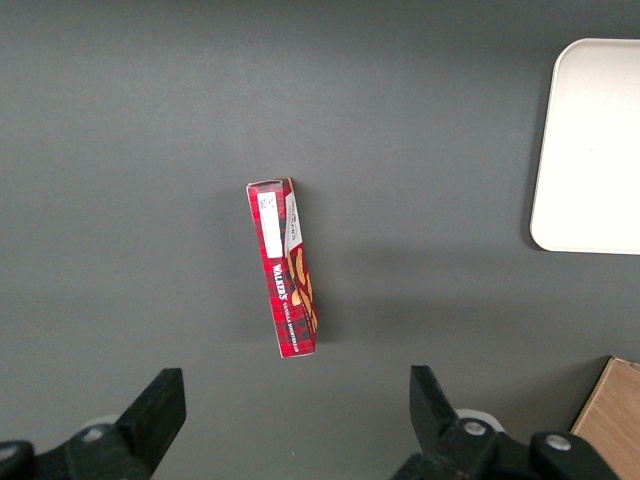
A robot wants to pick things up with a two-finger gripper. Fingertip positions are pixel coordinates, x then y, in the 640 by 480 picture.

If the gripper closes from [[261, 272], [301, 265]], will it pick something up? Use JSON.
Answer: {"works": true}

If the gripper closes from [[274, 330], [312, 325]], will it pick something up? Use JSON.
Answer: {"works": false, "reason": "off_balance"}

